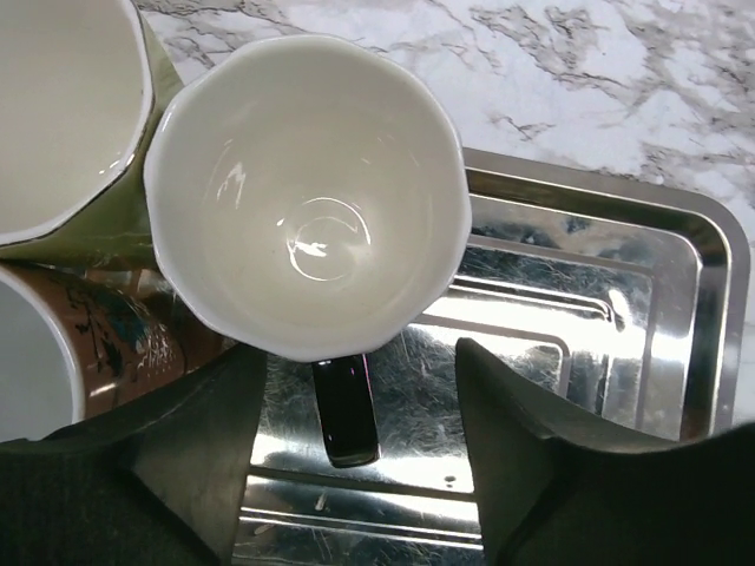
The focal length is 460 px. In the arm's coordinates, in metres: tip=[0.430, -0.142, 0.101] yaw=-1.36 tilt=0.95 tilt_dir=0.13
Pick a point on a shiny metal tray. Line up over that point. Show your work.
Shiny metal tray: pixel (604, 283)
Where the gripper would land: (360, 347)
Offset right in the image ≈ 0.134 m
Offset up in the image ≈ 0.029 m
Image right, in the arm's axes = (cos(yaw), sin(yaw)) = (cos(-1.36), sin(-1.36)) = (0.209, -0.978)
Image up, in the arm's axes = (-sin(yaw), cos(yaw)) = (0.978, 0.209)
Move = offset right · image right + offset up · image up = 0.134 · (0.209, -0.978) + 0.029 · (0.978, 0.209) = (0.056, -0.125) m
Target = tip + move = (0.430, -0.142) + (0.056, -0.125) = (0.486, -0.267) m
Length of the move = √(0.056² + (-0.125)²) = 0.137 m
Already lined up (within 0.02 m)? 0.137 ≥ 0.02, so no
